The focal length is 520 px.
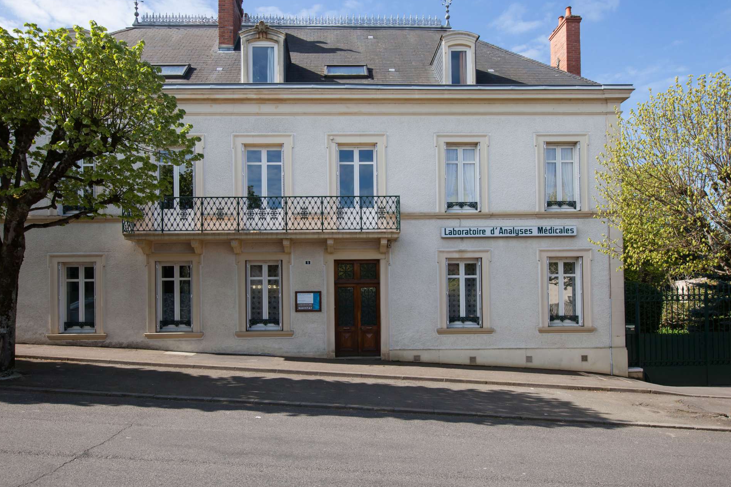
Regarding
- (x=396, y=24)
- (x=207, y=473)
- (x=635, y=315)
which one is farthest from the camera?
(x=396, y=24)

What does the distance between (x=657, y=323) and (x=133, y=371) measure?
13.8 meters

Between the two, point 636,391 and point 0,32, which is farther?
point 636,391

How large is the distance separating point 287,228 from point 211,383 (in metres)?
4.35

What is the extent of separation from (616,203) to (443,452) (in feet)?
22.2

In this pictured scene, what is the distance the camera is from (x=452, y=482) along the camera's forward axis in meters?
5.84

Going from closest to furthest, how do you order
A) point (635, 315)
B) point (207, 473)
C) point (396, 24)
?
point (207, 473)
point (635, 315)
point (396, 24)

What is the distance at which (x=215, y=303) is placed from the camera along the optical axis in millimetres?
13317

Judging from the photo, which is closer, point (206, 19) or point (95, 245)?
point (95, 245)

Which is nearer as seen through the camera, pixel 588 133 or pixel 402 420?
pixel 402 420

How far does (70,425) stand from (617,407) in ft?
31.6

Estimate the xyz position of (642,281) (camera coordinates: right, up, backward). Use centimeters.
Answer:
(1269, -173, -2385)

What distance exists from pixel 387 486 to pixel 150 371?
7.21m

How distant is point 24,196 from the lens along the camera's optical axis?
31.8 ft

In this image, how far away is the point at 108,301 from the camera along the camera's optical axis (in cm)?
1324

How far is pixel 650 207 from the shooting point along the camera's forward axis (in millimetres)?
9948

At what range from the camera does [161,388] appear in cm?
960

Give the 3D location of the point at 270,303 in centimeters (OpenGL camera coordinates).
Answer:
(-252, -159, -1364)

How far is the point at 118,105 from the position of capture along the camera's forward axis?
32.1 ft

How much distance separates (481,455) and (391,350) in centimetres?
673

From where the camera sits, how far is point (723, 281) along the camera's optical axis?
53.9ft

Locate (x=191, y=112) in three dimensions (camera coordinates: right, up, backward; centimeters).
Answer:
(-455, 343, -1342)

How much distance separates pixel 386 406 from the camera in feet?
29.9
